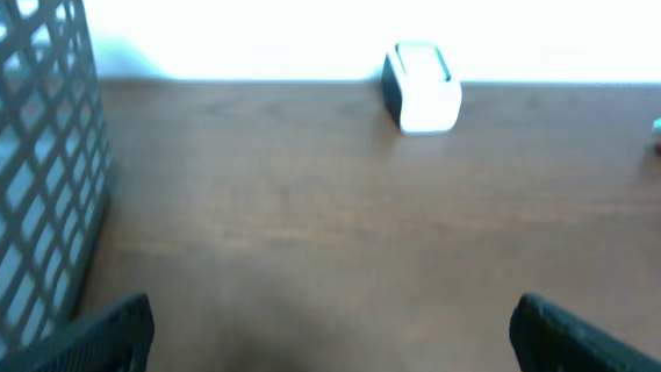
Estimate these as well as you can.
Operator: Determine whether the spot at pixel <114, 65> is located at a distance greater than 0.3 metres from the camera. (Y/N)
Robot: Y.
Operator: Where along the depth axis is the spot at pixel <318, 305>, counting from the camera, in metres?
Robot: Roughly 0.32 metres from the viewpoint.
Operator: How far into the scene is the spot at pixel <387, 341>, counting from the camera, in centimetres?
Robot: The spot at pixel <387, 341> sits about 30 centimetres away.
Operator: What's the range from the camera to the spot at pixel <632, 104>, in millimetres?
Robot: The camera is 689 millimetres from the spot at pixel <632, 104>.
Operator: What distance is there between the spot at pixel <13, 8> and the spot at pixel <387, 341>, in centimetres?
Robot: 31 centimetres or so.
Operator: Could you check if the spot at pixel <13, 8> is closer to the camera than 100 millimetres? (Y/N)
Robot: N.
